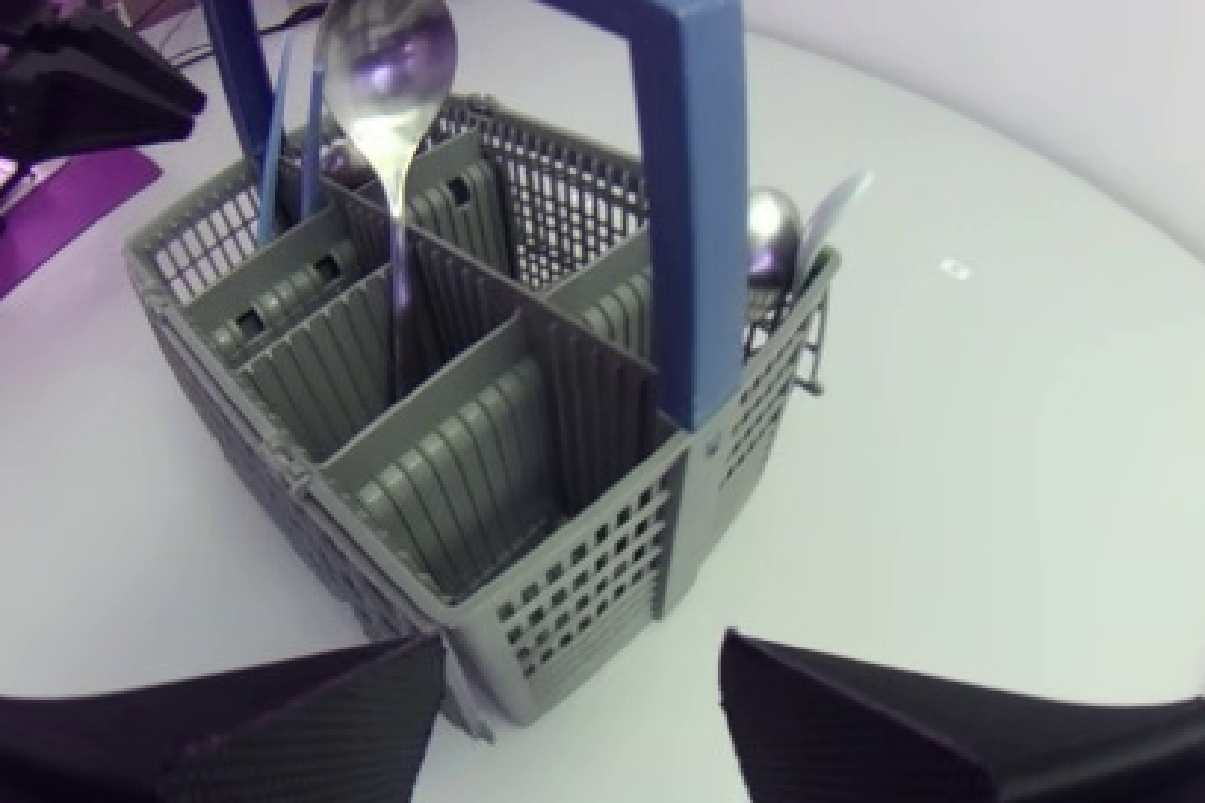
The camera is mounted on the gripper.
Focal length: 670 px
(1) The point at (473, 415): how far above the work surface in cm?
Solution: 7.4 centimeters
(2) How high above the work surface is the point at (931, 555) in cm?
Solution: 0.0 centimeters
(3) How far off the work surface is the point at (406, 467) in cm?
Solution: 7.4 centimeters
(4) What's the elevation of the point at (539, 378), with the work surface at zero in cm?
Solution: 7.6 centimeters
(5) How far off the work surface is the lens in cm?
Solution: 23.4 centimeters
